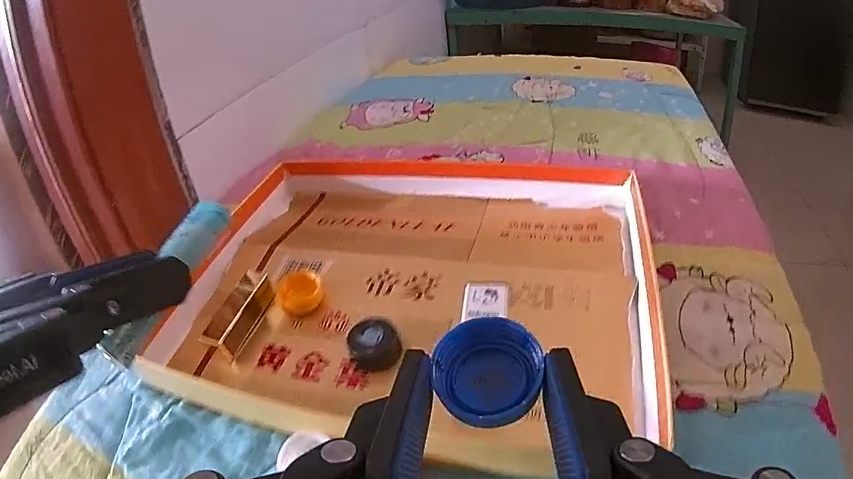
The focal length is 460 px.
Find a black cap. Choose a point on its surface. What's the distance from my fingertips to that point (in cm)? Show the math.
Where the fingertips would meet: at (493, 370), depth ≈ 12.9 cm
Black cap: at (374, 342), depth ≈ 24.2 cm
Ahead = object depth − fingertip depth = 24.2 − 12.9 = 11.3 cm
Right of the fingertips ≈ -6.3 cm
Down from the fingertips ≈ 1.8 cm
Straight-line distance = √(ahead² + right² + down²) = √(11.3² + (-6.3)² + 1.8²) = 13.1 cm
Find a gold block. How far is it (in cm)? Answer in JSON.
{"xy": [242, 320], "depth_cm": 25.7}
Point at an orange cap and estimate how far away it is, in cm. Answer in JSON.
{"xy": [300, 293], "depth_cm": 27.6}
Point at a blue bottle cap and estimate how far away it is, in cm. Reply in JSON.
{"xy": [488, 373], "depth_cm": 12.3}
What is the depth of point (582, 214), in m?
0.348
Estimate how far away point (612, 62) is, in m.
0.706
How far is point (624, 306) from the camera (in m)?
0.270
